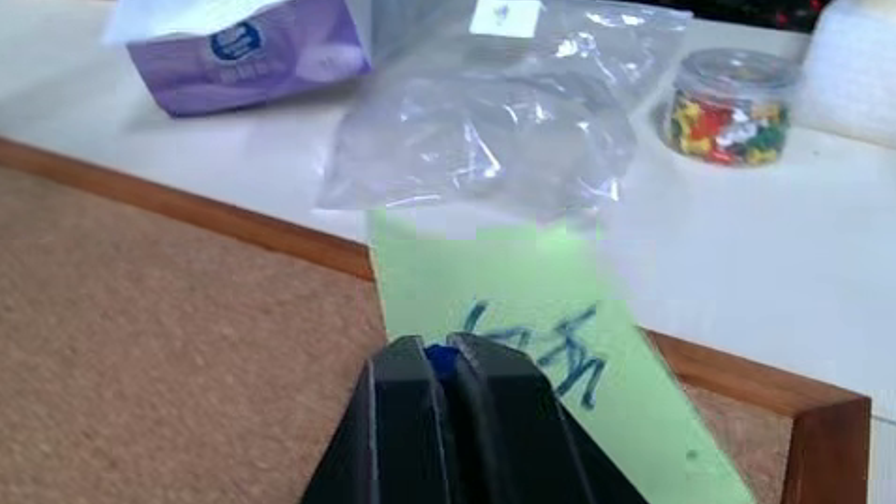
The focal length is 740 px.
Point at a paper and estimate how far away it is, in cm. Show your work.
Location: (512, 19)
Edges: (472, 15), (537, 20)
Size in pixels = √((537 − 472)² + (20 − 15)²) = 65 px
Actual size ≈ 3.9 cm
Distance from the camera = focal length × actual size ÷ size in pixels = 740 × 3.9 ÷ 65 = 44.4 cm
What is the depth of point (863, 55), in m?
0.36
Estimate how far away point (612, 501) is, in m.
0.07
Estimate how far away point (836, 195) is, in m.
0.33
